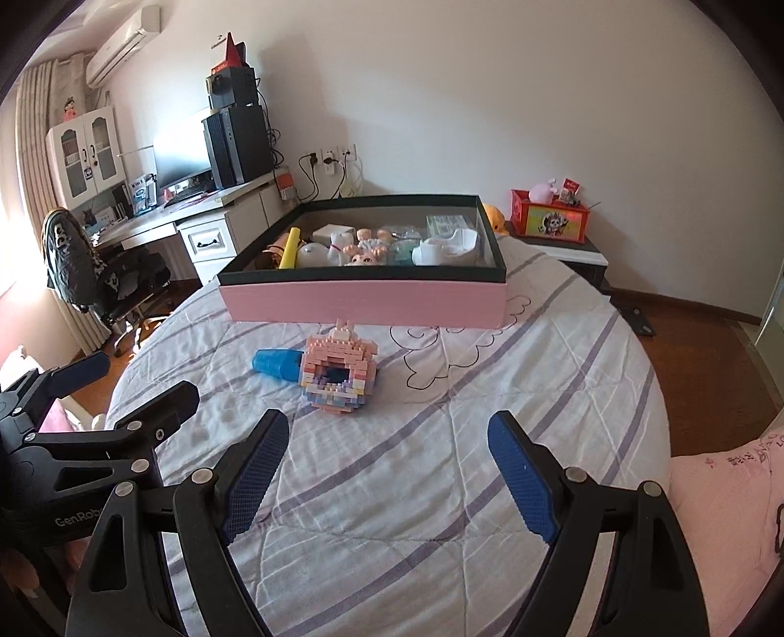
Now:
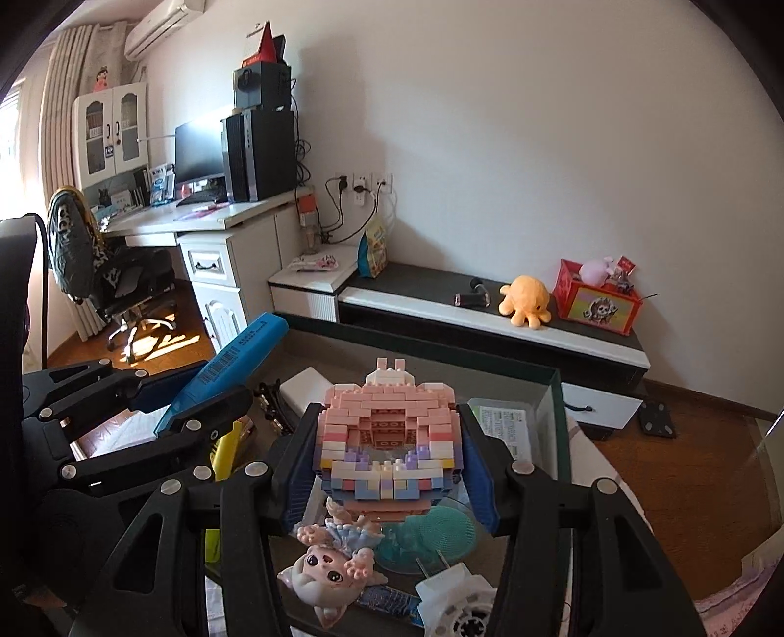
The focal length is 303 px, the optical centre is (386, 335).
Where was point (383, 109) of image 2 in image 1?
[339, 91]
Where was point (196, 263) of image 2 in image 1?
[197, 244]
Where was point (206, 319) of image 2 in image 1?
hidden
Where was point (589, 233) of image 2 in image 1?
[532, 164]
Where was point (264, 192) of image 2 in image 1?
[248, 175]
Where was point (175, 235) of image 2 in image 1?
[174, 225]
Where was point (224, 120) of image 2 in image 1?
[205, 121]
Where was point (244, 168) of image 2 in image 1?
[228, 157]
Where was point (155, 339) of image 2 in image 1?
hidden
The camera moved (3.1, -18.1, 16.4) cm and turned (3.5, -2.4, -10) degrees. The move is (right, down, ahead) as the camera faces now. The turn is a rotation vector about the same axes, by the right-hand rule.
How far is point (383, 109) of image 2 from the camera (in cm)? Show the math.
Match in image 1: (339, 91)
Lens distortion: too large to triangulate
Depth by eye ≈ 94.5 cm
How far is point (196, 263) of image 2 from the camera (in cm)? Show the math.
Match in image 1: (197, 244)
Lens distortion: too large to triangulate
Depth by eye ≈ 95.4 cm
